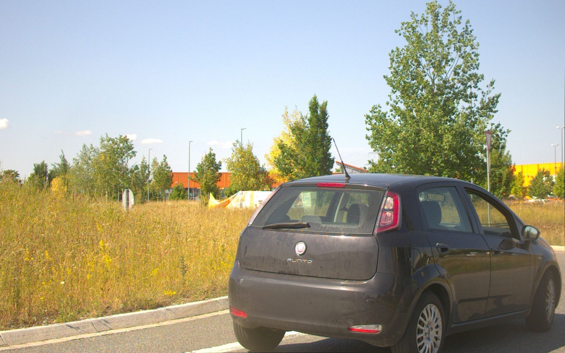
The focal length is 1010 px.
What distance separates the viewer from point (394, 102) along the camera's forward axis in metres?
49.9

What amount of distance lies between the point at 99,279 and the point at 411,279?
5050 millimetres

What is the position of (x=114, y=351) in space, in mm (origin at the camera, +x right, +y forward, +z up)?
(-1389, 8428, -1485)

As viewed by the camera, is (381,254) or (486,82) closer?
(381,254)

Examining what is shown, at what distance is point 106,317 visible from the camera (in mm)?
9686

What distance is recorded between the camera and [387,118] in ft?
163

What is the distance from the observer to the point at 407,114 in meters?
49.6

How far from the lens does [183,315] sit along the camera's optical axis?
33.8ft

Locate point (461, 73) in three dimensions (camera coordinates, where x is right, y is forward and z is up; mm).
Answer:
(8909, 49575, 4870)

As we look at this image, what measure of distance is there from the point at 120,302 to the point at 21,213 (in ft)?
15.7

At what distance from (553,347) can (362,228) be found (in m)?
2.75

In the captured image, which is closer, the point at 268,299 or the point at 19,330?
the point at 268,299

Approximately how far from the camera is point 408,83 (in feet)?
165

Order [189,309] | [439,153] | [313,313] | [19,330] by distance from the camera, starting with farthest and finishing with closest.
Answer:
[439,153]
[189,309]
[19,330]
[313,313]

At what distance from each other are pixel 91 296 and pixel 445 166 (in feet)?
130

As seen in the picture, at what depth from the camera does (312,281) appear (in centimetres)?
704

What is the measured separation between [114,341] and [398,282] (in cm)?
302

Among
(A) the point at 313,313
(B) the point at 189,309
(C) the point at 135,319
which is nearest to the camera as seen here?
(A) the point at 313,313

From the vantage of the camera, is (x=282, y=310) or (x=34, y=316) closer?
(x=282, y=310)

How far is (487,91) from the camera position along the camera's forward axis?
48.7 meters

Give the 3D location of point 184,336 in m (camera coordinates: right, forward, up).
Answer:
(-0.88, 9.28, -1.49)

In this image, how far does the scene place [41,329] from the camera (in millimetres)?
8971

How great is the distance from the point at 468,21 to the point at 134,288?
41160mm
